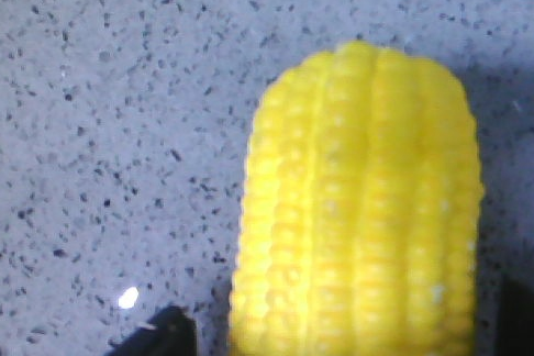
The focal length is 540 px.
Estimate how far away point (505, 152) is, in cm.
14.7
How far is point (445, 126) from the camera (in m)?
0.104
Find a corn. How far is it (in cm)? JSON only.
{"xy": [351, 338], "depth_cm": 9.4}
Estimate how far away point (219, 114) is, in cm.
14.8
